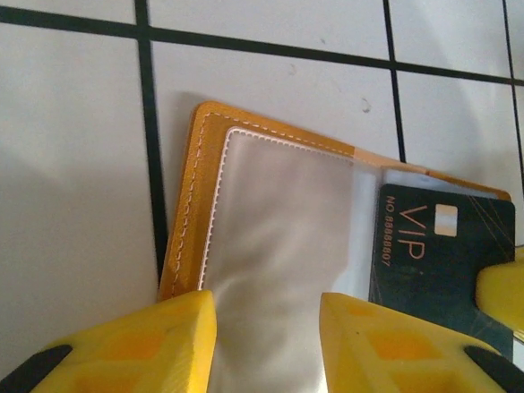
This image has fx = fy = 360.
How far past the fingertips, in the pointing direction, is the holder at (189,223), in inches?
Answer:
0.5 inches
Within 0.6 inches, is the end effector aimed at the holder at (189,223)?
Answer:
no
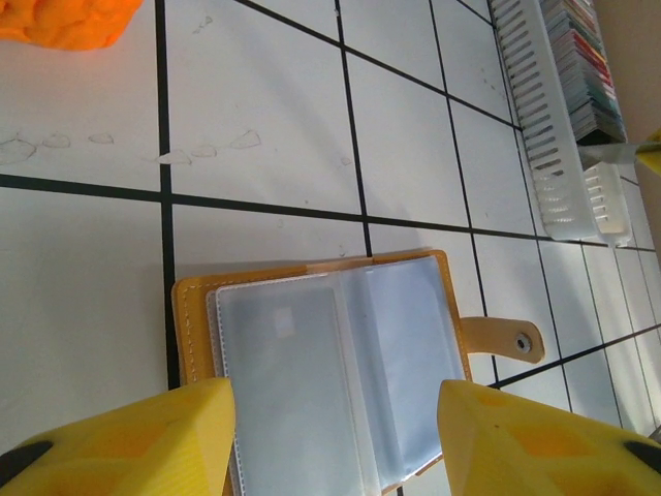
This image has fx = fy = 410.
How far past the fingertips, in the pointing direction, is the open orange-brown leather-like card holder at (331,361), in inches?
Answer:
2.3 inches
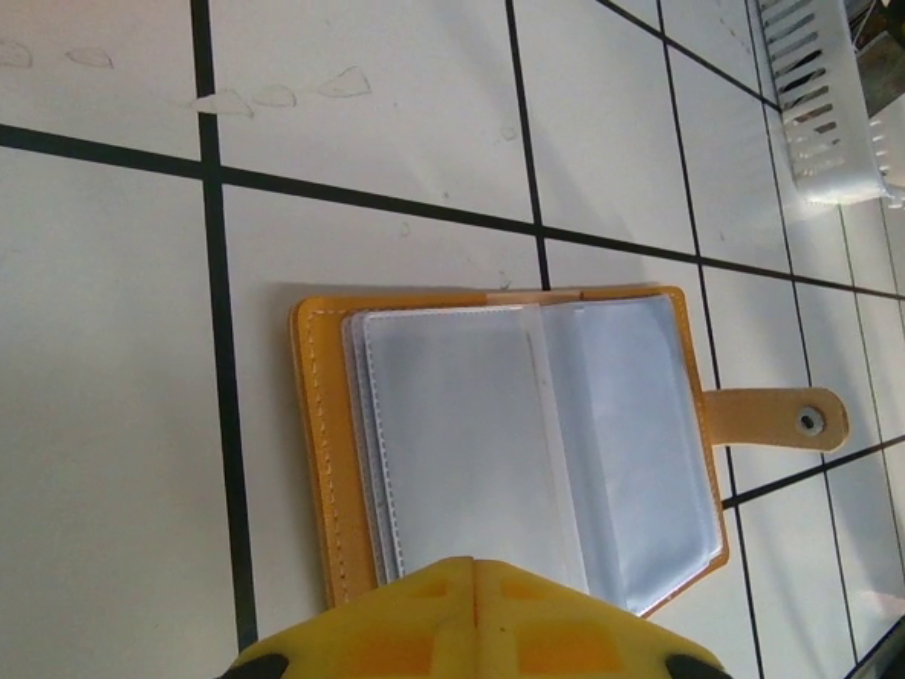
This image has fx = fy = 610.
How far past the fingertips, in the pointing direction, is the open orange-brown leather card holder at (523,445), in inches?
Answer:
2.5 inches
